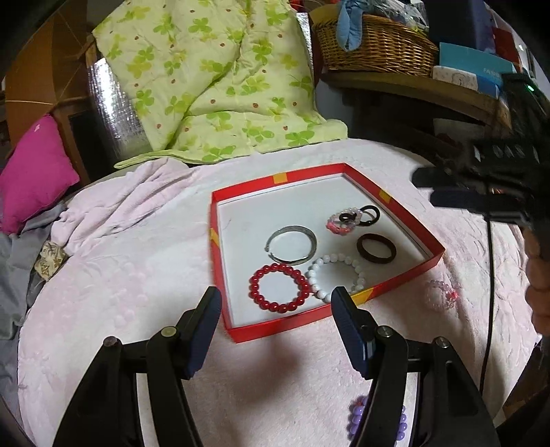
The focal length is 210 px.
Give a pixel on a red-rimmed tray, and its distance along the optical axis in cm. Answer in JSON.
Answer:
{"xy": [316, 315], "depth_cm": 18.3}

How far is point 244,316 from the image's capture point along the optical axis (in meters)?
0.202

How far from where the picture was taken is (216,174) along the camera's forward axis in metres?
0.512

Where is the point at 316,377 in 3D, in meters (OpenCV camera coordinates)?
(0.037, 0.124, 0.154)

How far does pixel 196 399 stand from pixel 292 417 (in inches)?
3.52

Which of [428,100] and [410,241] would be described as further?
[428,100]

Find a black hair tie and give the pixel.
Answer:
(351, 217)

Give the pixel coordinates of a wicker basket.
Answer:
[375,45]

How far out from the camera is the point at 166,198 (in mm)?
458

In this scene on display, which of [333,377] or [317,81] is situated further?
[317,81]

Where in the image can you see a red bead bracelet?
[278,288]

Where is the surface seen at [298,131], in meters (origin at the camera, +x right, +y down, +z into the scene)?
(0.083, -0.362, 0.665)

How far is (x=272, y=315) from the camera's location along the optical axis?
0.201 metres

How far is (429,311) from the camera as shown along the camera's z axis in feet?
0.576

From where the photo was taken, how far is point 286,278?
0.232m

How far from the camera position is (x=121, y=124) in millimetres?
661

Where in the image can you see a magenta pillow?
[35,172]

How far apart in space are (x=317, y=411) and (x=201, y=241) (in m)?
0.273

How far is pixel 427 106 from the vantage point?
59.5 cm

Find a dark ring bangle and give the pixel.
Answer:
[376, 248]

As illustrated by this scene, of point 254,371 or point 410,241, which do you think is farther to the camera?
point 410,241

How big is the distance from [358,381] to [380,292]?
0.096 metres

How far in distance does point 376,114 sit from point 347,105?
0.171 m
